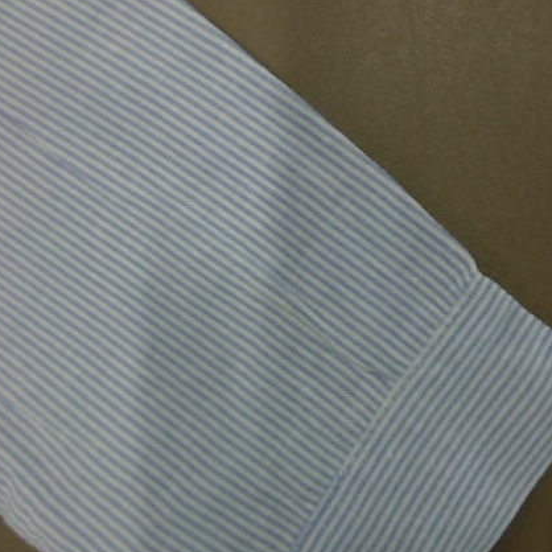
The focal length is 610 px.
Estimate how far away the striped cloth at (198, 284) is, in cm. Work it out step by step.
Physical size ≈ 13.5 cm
Edges: (12, 527), (324, 122)
Size in the image = √((324 − 12)² + (527 − 122)²) = 511 px
Distance from the camera = focal length × physical size / size in the image = 610 × 13.5 / 511 = 16.1 cm
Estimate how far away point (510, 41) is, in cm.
15.6
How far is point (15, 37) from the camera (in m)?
0.162
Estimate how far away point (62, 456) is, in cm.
16.0
